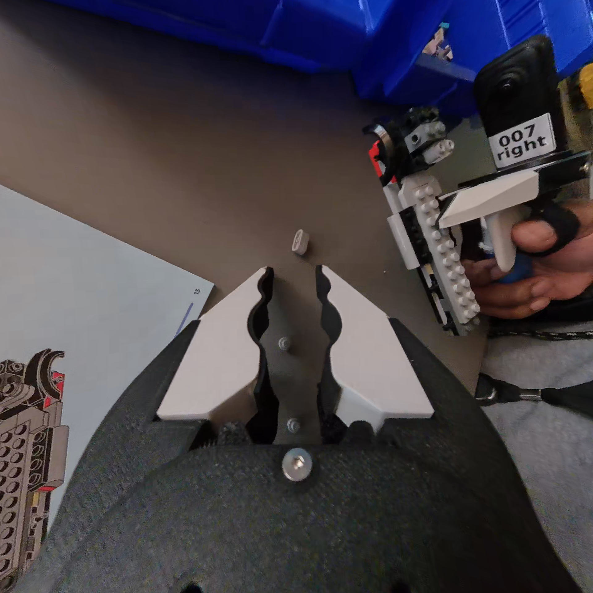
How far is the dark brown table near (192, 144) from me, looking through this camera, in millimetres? The dark brown table near (192, 144) sits about 143mm away.
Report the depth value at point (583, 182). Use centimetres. It's about 322.4cm away.
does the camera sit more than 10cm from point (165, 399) No.
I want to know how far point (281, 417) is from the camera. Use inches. Estimated at 5.9in.
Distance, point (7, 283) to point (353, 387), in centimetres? 13.8cm
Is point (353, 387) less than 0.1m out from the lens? Yes.
